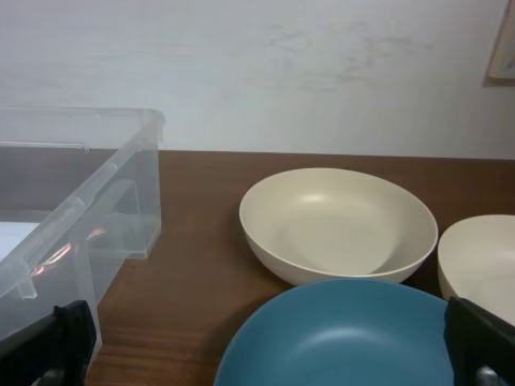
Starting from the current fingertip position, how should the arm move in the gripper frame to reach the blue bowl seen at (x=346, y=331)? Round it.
Right 0.07 m; down 0.15 m; forward 0.13 m

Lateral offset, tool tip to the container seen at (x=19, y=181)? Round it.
Left 0.29 m

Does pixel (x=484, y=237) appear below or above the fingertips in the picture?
Above

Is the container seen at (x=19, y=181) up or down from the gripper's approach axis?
Down

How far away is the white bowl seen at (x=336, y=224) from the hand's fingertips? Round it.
0.34 m

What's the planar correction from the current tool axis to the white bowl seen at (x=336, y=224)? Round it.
Right 0.09 m; down 0.14 m

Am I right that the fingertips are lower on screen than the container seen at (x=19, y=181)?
Yes

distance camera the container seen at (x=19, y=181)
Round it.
0.41 m

